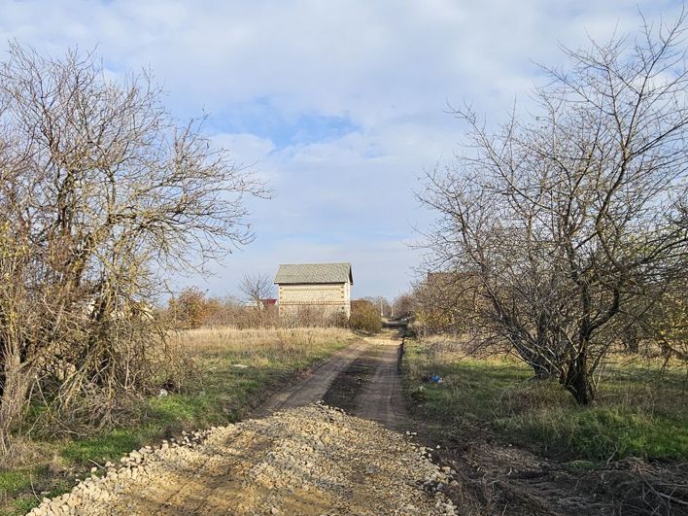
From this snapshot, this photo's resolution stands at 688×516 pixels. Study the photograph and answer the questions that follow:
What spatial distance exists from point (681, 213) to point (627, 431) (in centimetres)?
340

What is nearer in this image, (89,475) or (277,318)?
(89,475)

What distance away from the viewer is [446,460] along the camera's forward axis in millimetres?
7939

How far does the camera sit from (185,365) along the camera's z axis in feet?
36.6

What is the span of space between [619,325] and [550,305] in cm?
110

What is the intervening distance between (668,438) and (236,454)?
5.57 meters

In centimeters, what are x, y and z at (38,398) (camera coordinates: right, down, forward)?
(-510, 236, 931)

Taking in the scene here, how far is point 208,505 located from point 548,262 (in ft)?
25.7

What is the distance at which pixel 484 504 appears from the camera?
6.23 metres

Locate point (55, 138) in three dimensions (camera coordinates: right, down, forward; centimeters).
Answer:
(-437, -181, 849)

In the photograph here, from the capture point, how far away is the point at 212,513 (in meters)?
5.53

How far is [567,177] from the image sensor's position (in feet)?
36.3

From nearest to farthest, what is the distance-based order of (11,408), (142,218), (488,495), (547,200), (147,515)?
(147,515)
(488,495)
(11,408)
(142,218)
(547,200)

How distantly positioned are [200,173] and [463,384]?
8781 mm

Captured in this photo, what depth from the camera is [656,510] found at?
5.85 meters

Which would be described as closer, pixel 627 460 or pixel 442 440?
pixel 627 460

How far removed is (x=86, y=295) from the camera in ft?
28.5

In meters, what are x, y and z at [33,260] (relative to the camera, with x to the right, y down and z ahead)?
(-4.25, 0.04, 7.62)

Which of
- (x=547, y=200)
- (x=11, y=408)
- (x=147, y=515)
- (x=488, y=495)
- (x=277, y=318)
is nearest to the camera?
(x=147, y=515)

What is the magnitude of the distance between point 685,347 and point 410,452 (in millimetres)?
5563

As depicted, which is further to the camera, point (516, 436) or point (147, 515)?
point (516, 436)

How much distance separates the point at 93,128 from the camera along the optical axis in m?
8.80

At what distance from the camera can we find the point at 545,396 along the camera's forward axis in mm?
11849
